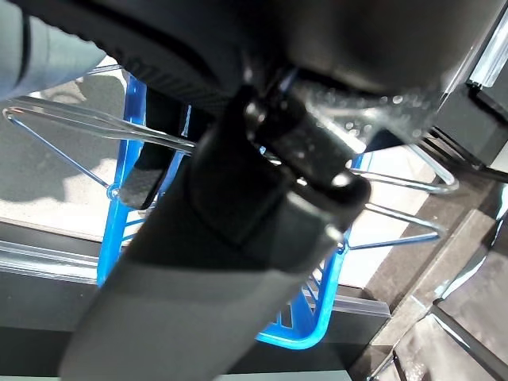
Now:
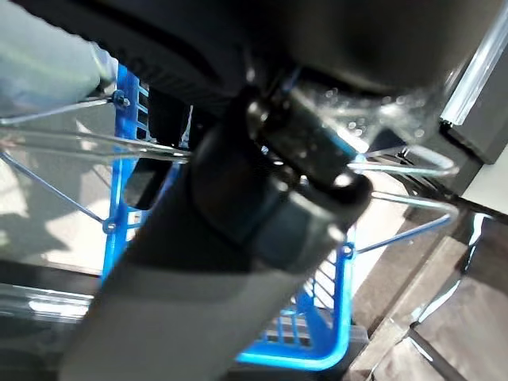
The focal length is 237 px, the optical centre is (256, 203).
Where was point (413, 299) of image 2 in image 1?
[437, 275]
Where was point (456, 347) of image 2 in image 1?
[481, 322]
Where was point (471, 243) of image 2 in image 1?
[498, 217]
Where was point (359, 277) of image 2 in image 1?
[379, 255]
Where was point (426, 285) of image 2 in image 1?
[451, 260]
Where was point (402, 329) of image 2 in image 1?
[425, 306]
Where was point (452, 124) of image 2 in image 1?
[481, 86]
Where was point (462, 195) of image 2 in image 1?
[490, 165]
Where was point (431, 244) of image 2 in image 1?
[456, 218]
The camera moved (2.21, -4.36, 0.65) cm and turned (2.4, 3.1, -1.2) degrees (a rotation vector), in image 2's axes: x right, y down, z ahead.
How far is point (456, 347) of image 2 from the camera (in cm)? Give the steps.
Same point in image 1: (481, 322)
Lens distortion: small
With the camera's turn undone = (481, 322) rotated by (-2.4, -3.1, 1.2) degrees = (460, 333)
Shift in y = 333 - 347 = -14 px
Pixels from centre = 333 - 203 = 130 px
Depth = (focal length * move down - pixels from centre * move ahead) / shift = (237 * (-4.36) - 130 * 0.65) / (-14) = (-1033.32 - 84.5) / (-14) = -1117.82 / (-14) = 79.8 cm
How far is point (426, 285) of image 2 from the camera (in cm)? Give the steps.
Same point in image 1: (451, 260)
Lens distortion: small
With the camera's turn undone = (451, 260) rotated by (-2.4, -3.1, 1.2) degrees = (431, 272)
Shift in y = 272 - 285 = -13 px
Pixels from centre = 272 - 203 = 69 px
Depth = (focal length * move down - pixels from centre * move ahead) / shift = (237 * (-4.36) - 69 * 0.65) / (-13) = (-1033.32 - 44.85) / (-13) = -1078.17 / (-13) = 82.9 cm
